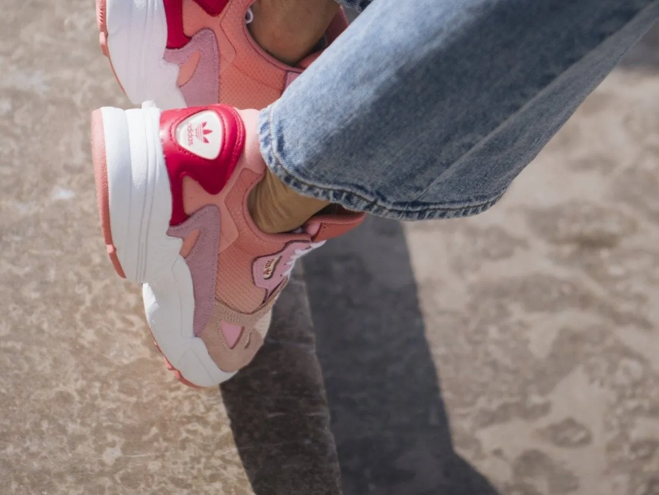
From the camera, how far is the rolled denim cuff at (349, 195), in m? About 0.998 metres.
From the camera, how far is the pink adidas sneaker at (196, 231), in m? About 1.094 metres.
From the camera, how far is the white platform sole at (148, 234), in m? About 1.074 metres.
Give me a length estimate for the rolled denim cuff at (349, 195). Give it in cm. About 15.5 centimetres.
